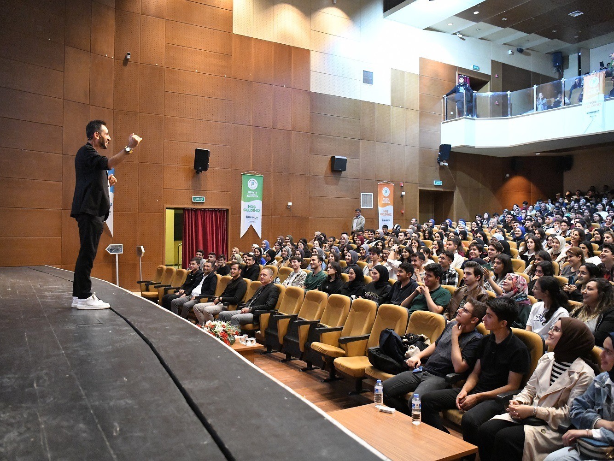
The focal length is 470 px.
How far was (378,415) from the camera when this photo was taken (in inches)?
104

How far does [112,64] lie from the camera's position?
9314 millimetres

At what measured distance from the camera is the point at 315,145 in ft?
39.8

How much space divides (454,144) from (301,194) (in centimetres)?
547

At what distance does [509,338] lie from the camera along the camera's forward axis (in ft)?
8.87

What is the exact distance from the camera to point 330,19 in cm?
1236

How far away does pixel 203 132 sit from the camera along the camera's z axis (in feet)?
34.4

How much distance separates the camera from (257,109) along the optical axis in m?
11.3

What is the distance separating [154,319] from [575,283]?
3.73 m

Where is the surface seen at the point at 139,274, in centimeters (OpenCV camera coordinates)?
(-345, 91, 960)

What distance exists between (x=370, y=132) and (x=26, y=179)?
855 cm

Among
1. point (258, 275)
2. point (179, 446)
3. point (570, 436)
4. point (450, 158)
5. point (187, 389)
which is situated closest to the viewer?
point (179, 446)

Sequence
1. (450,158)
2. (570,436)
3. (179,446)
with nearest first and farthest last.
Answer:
(179,446) → (570,436) → (450,158)

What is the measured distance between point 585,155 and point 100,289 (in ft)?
56.2

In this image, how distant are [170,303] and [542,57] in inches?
628

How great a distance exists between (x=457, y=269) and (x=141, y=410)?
4.74 meters

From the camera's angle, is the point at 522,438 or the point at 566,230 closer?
the point at 522,438

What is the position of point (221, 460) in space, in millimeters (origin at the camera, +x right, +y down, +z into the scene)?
(-191, 510, 1035)

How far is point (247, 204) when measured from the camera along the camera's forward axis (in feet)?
36.4

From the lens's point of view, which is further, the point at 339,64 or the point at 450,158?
the point at 450,158

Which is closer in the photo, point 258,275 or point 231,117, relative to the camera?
point 258,275

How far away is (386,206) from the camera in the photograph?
13343 mm

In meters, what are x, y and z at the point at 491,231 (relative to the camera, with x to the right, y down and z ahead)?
(4.19, 0.02, 10.58)
